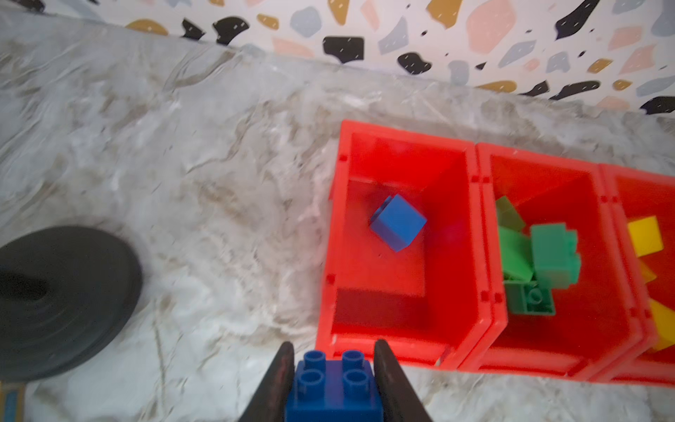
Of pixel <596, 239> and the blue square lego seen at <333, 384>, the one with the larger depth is pixel <596, 239>.
